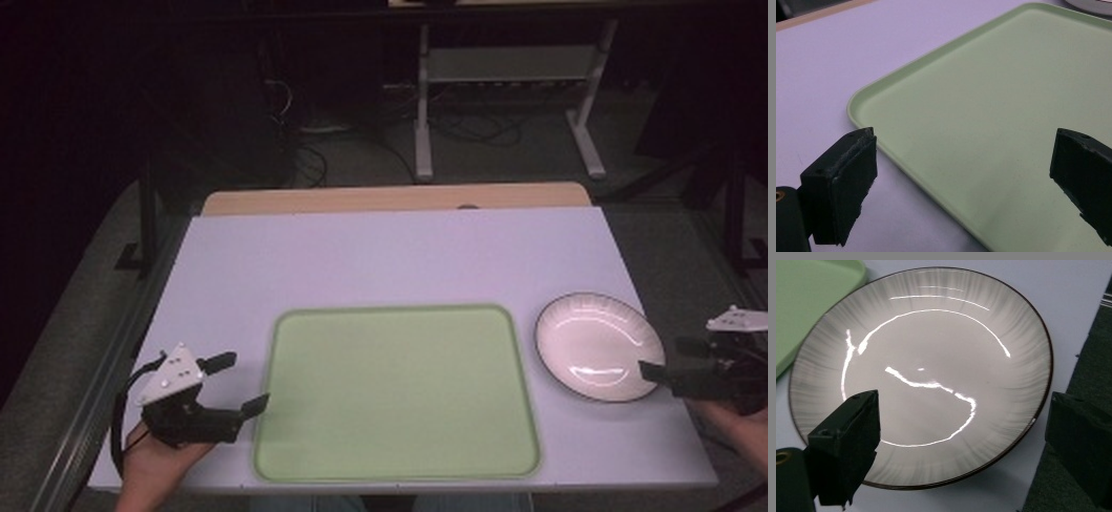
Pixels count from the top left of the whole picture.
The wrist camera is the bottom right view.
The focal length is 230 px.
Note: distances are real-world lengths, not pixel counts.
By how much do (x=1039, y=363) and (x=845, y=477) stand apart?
13.2 cm

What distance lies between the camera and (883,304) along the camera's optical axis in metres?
0.207

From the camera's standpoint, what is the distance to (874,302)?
204 mm

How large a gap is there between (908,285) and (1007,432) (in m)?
0.155

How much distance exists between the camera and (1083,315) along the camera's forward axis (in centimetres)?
20.1

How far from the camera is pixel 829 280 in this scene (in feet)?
0.833

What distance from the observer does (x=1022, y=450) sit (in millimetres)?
150

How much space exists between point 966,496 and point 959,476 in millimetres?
33

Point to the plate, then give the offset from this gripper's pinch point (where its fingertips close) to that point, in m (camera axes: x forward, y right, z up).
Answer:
(923,370), offset (0.070, -0.023, 0.019)

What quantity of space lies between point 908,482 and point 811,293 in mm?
237

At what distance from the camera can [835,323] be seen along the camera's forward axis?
0.190 meters

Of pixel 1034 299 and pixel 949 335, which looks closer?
pixel 949 335

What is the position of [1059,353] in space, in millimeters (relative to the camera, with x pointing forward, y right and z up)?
(186, 94, 26)

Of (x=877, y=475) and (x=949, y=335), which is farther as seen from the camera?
(x=949, y=335)

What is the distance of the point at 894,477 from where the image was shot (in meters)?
0.127

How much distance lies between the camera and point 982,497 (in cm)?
13.8

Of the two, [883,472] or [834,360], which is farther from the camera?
[834,360]

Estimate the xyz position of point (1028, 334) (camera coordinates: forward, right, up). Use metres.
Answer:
(0.166, 0.061, 0.038)
